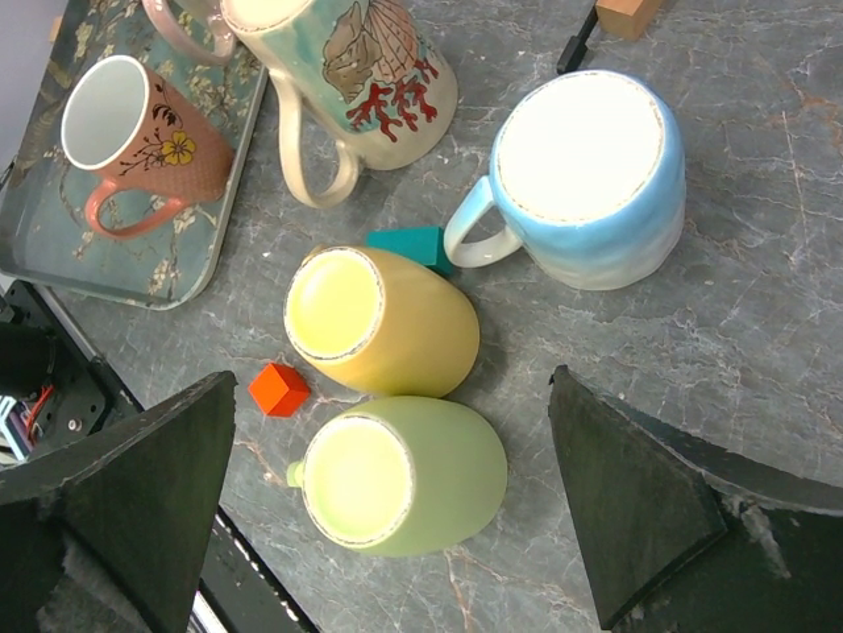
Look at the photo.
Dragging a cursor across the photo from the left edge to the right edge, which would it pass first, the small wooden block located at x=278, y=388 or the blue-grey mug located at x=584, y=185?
The small wooden block
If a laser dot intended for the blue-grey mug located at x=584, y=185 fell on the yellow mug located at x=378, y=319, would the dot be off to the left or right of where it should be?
Left
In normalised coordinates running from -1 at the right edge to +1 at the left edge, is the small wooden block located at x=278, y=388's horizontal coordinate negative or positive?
Positive
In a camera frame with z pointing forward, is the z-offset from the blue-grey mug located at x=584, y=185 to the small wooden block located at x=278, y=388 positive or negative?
Positive
